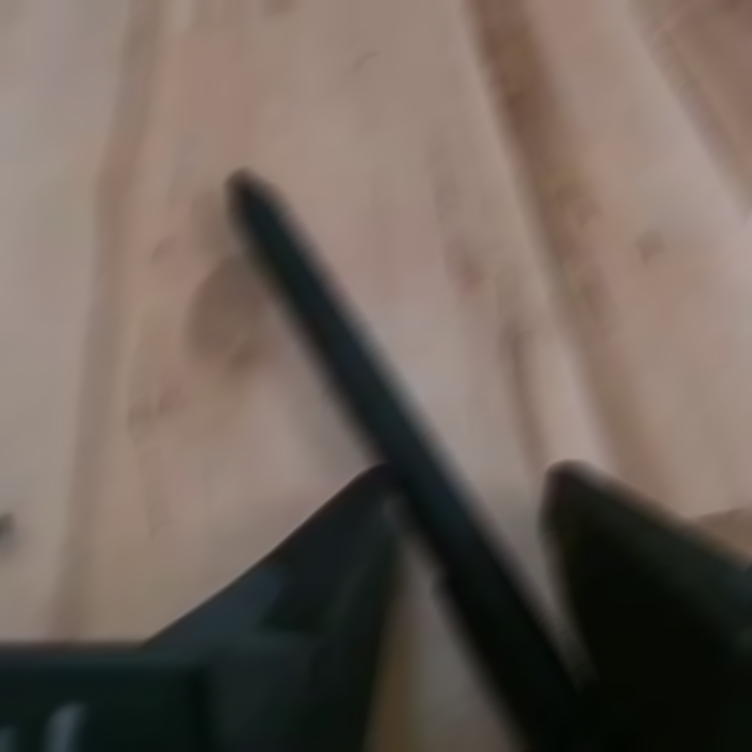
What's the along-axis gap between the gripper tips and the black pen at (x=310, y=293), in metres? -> 0.032
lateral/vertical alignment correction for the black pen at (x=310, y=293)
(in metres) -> 0.031 left, then 0.025 up
